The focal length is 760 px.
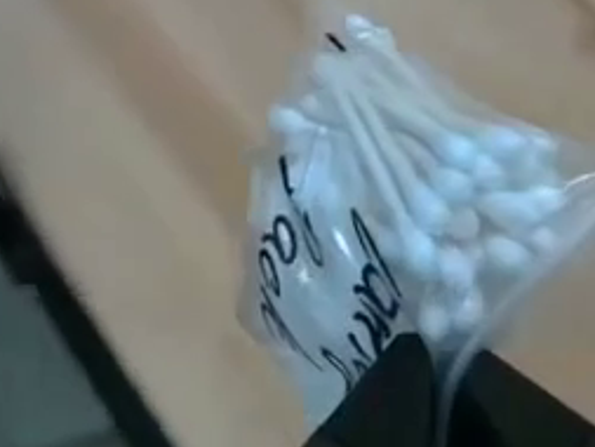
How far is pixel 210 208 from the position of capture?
0.799ft

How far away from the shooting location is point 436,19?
192 mm

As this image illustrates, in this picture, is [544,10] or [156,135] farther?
[156,135]

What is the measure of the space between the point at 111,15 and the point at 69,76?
3.0 cm

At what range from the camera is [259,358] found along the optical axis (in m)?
0.232

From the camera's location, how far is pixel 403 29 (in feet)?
0.650

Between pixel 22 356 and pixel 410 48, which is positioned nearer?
pixel 410 48

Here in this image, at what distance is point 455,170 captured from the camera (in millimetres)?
113

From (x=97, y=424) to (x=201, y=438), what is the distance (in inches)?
2.04

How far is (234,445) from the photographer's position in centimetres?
24.1

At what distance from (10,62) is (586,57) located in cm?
22.6

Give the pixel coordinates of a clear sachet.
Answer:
(426, 212)

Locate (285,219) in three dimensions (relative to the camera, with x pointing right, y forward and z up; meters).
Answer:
(-0.002, 0.131, 0.001)

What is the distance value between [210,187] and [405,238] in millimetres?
142

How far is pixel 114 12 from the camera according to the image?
0.269m

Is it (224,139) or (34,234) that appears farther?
(34,234)

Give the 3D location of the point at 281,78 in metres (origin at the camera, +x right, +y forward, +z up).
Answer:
(-0.004, 0.224, 0.041)

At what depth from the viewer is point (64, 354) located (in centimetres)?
29.2
